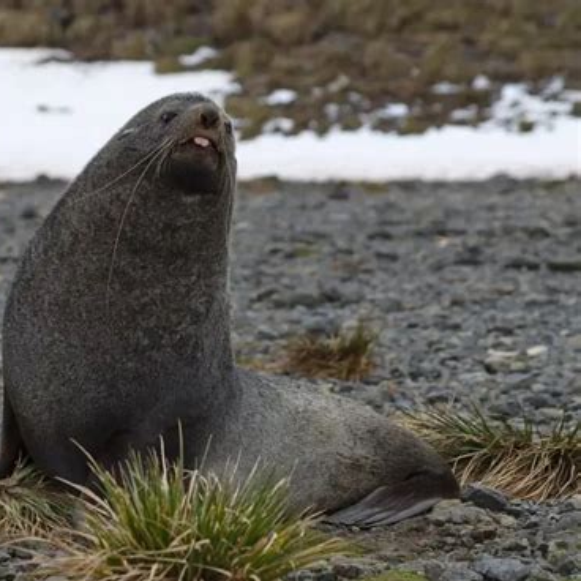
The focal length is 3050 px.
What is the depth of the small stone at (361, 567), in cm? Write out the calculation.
Endpoints: (329, 568), (386, 567)
Real size ≈ 18.4 cm
Size in the image = √((386 - 329)² + (568 - 567)²) = 57 px
Distance from the camera = focal length × real size / size in the image = 3050 × 18.4 / 57 = 984.6 cm
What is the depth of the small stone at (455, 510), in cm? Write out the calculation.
Endpoints: (427, 516), (489, 515)
Real size ≈ 23.6 cm
Size in the image = √((489 - 427)² + (516 - 515)²) = 62 px
Distance from the camera = focal length × real size / size in the image = 3050 × 23.6 / 62 = 1161.0 cm
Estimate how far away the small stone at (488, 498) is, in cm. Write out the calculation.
Endpoints: (462, 490), (509, 507)
Real size ≈ 19.4 cm
Size in the image = √((509 - 462)² + (507 - 490)²) = 50 px
Distance from the camera = focal length × real size / size in the image = 3050 × 19.4 / 50 = 1183.4 cm
